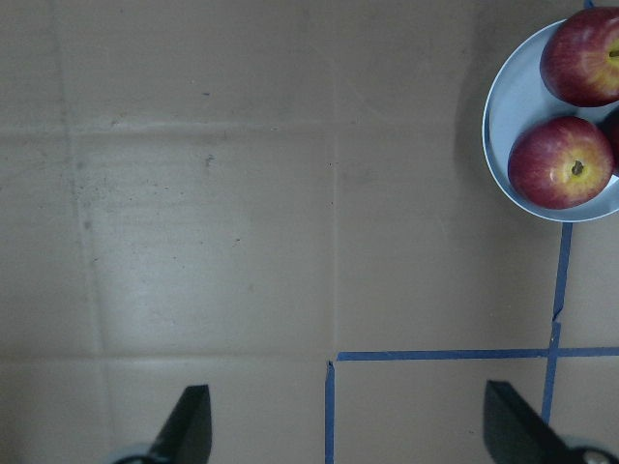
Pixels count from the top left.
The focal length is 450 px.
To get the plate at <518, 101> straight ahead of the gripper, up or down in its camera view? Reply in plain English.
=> Up.
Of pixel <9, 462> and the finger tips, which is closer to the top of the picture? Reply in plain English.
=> The finger tips are closer to the top edge than pixel <9, 462>.
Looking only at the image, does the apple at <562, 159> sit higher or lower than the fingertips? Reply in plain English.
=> The apple at <562, 159> is higher in the image.
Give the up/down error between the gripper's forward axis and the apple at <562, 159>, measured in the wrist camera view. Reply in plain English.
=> About 98 millimetres up.
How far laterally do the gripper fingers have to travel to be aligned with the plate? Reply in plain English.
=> For the plate: 179 millimetres to the right.
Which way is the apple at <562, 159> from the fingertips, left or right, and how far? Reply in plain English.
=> Around 189 millimetres to the right.
